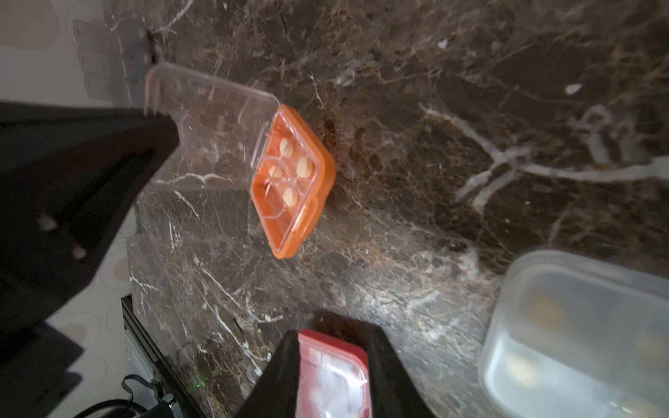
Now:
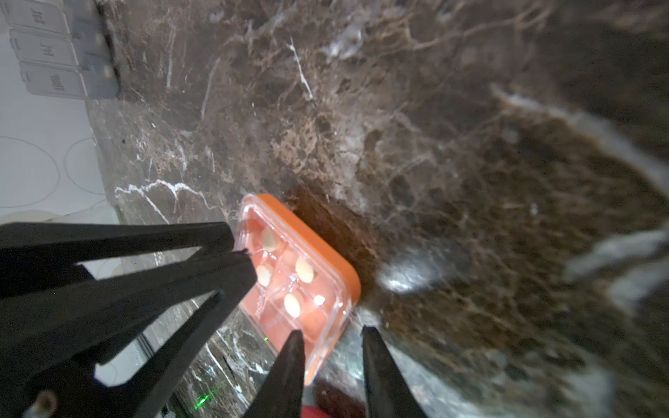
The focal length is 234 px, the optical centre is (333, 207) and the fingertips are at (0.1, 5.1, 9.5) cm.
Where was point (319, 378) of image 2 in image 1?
[318, 308]
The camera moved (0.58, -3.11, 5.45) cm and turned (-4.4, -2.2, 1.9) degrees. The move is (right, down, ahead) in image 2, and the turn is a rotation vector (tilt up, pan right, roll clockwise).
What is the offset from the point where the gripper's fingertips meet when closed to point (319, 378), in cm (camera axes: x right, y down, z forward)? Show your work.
In image 1: (318, 308)
Lens distortion: small
Without the rotation = (318, 308) rotated by (4.4, 2.2, -1.9) degrees = (330, 287)
Parallax in y = 287 − 378 = -91 px
Pixels from centre = 287 − 207 = 80 px
Depth = (focal length × move down − pixels from centre × move ahead) / parallax = (234 × (-3.11) − 80 × 5.45) / (-91) = (-727.74 − 436) / (-91) = -1163.74 / (-91) = 12.8 cm
Right of the camera ≈ -0.8 cm
Down from the camera ≈ 8.8 cm
Offset = (right, down, depth) − fingertips = (-0.8, 8.8, 12.8) − (0.1, 5.1, 9.5) = (-0.9, 3.7, 3.3) cm
Would the fingertips close on that exact spot? no
